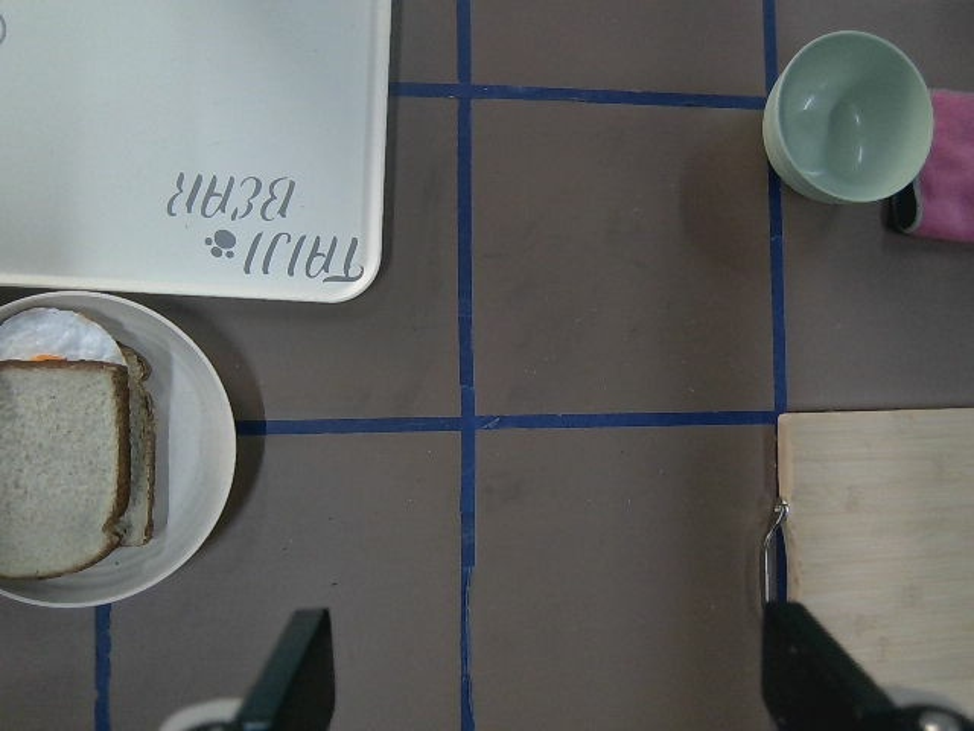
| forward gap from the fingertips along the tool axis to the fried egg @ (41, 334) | 29.4 cm |
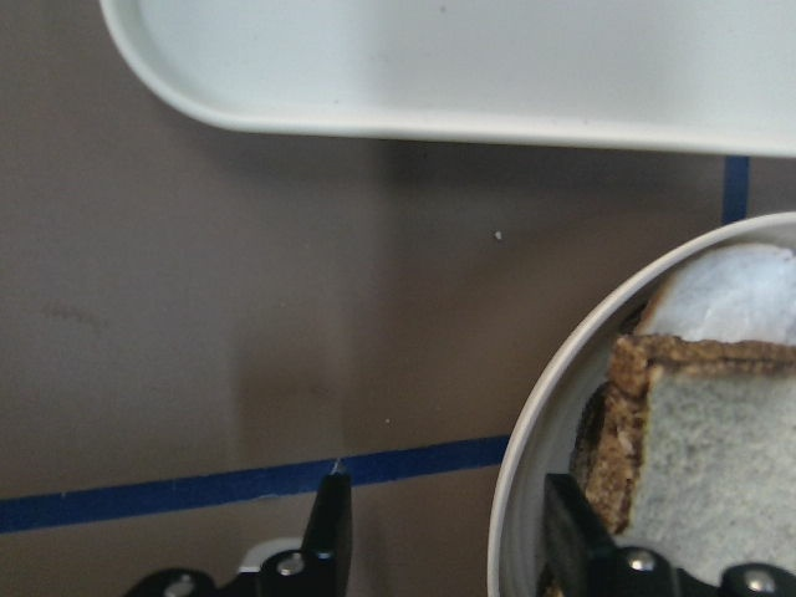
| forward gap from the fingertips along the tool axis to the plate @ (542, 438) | 1.3 cm |
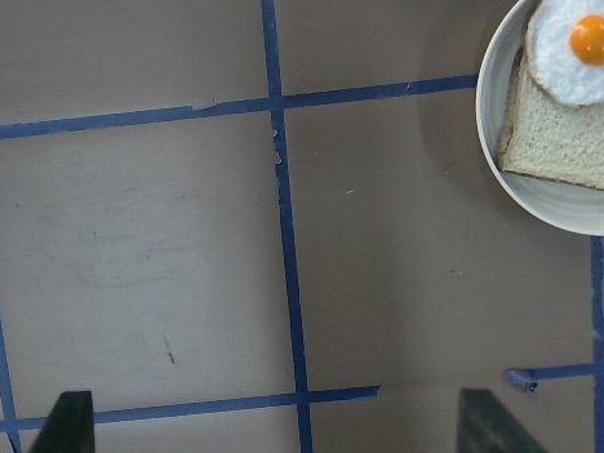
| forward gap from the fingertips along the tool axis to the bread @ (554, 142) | 28.5 cm |
